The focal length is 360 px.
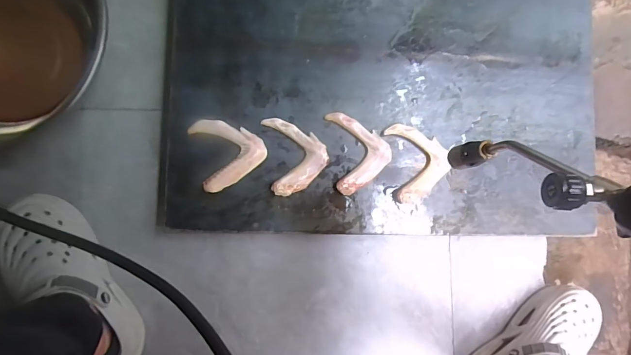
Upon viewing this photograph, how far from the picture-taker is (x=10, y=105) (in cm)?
56.8

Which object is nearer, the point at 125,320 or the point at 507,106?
the point at 125,320

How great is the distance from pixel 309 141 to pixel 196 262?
25.2 cm

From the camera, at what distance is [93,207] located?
21.63 inches

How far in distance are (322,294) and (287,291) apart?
0.192ft

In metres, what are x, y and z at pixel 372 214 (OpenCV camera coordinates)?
(0.087, 0.056, 0.556)

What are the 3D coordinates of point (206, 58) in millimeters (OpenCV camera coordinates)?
(-158, -172, 529)

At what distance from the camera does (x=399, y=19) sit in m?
0.584

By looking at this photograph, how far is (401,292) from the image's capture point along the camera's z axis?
0.623 m

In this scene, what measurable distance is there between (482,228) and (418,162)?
156 mm

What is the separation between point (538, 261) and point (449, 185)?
25.4 cm

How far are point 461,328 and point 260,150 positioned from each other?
46.2cm

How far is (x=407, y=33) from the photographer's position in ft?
1.913

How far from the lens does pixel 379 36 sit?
57.2 centimetres

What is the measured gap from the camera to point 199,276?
550 mm

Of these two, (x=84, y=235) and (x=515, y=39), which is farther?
(x=515, y=39)

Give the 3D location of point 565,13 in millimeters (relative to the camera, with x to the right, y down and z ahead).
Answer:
(433, -283, 627)

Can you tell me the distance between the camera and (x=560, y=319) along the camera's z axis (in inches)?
23.43

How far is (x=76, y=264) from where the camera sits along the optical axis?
492mm

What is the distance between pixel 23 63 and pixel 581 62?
0.920m
